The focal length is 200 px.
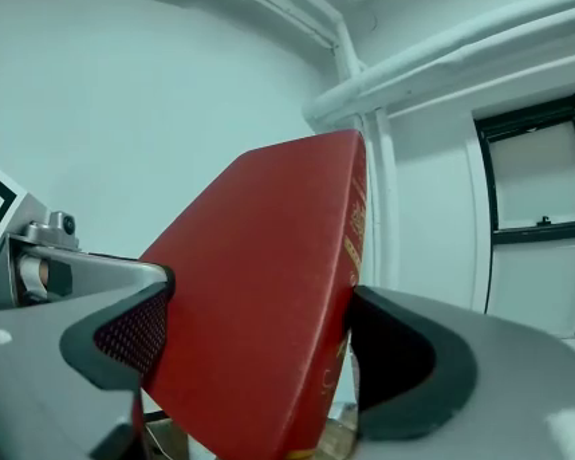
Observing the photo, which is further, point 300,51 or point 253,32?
point 300,51

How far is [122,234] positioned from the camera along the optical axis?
77.1 centimetres

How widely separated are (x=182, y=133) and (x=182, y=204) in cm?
40.4

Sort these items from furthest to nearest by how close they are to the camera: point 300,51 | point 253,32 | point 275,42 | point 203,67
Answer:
point 300,51 > point 275,42 > point 253,32 > point 203,67

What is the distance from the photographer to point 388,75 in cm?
102.5

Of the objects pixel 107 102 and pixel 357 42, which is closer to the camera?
pixel 107 102

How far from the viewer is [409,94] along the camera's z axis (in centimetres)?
118.9

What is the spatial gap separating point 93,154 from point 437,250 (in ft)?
7.593

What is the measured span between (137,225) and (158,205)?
14.7cm

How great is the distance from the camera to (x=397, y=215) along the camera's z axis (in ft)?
4.909

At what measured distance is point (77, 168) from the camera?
0.597m

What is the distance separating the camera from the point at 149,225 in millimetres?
856

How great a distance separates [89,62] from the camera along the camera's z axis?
1.690ft

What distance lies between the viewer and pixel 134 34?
2.084 ft

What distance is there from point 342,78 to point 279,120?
0.760m

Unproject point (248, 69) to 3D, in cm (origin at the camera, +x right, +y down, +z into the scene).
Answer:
(-25.9, -119.4, 119.2)

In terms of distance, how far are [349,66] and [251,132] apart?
90.6cm

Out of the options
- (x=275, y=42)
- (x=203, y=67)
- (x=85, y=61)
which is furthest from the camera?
(x=275, y=42)

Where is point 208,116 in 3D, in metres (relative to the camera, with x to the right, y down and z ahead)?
(-0.466, -0.678, 1.021)

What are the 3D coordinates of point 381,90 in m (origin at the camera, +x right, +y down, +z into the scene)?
(0.716, -0.963, 1.203)

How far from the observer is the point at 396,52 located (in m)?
1.194

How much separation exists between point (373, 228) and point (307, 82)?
146.7 cm

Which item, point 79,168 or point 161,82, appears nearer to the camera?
point 79,168
